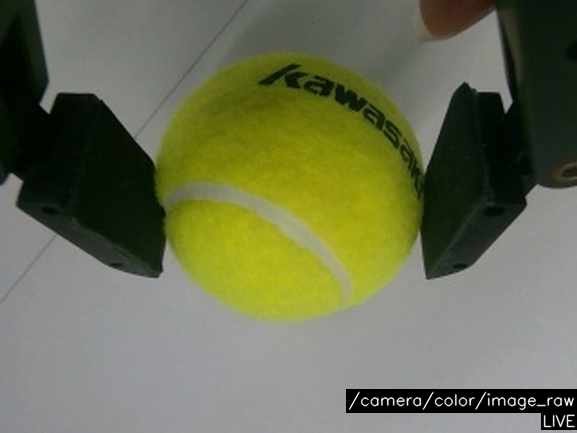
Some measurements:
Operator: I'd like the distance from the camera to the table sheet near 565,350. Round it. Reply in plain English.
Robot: Depth: 16 cm.
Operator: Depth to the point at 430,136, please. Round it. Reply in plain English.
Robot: It's about 14 cm away.
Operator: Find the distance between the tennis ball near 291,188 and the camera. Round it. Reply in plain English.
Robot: Approximately 7 cm.
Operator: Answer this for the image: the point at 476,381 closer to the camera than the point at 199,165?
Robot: no
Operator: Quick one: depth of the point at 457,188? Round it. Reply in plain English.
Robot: I'd say 8 cm.
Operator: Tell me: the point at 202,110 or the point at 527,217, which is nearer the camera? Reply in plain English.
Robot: The point at 202,110 is nearer.
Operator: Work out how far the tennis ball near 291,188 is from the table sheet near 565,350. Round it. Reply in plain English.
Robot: 16 cm
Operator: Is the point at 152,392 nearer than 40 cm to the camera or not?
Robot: yes
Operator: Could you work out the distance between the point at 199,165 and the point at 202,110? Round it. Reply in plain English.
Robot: They're about 1 cm apart.
